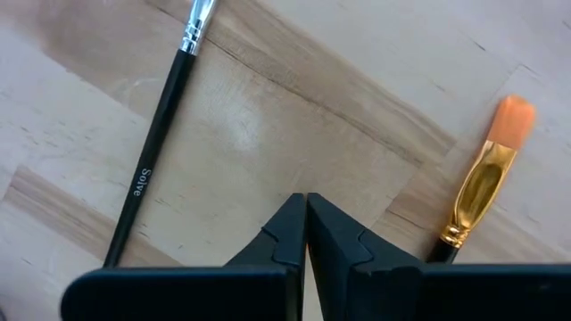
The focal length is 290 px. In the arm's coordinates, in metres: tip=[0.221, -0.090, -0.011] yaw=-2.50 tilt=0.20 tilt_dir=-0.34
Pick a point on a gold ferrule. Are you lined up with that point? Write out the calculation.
Gold ferrule: at (486, 179)
Where the gripper would land: (311, 204)
Error right in the picture ~ 0.060 m
Error up in the picture ~ 0.012 m
Picture right, in the arm's axes = (cos(yaw), sin(yaw)) = (cos(-2.50), sin(-2.50)) = (-0.801, -0.598)
Picture up, in the arm's axes = (-sin(yaw), cos(yaw)) = (0.598, -0.801)
Move = error right * picture right + error up * picture up = 0.060 * (-0.801, -0.598) + 0.012 * (0.598, -0.801) = (-0.041, -0.045) m
New position = tip + move = (0.221, -0.090) + (-0.041, -0.045) = (0.180, -0.135) m
Distance to move = sqrt((-0.041)**2 + (-0.045)**2) = 0.061 m
Lined up (within 0.02 m)? 0.061 >= 0.02, so no
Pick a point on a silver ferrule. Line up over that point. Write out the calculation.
Silver ferrule: at (193, 33)
Where the gripper would land: (311, 204)
Error right in the picture ~ -0.043 m
Error up in the picture ~ 0.062 m
Picture right, in the arm's axes = (cos(yaw), sin(yaw)) = (cos(-2.50), sin(-2.50)) = (-0.801, -0.598)
Picture up, in the arm's axes = (-sin(yaw), cos(yaw)) = (0.598, -0.801)
Move = error right * picture right + error up * picture up = -0.043 * (-0.801, -0.598) + 0.062 * (0.598, -0.801) = (0.072, -0.024) m
New position = tip + move = (0.221, -0.090) + (0.072, -0.024) = (0.293, -0.114) m
Distance to move = sqrt(0.072**2 + (-0.024)**2) = 0.076 m
Already lined up (within 0.02 m)? 0.076 >= 0.02, so no
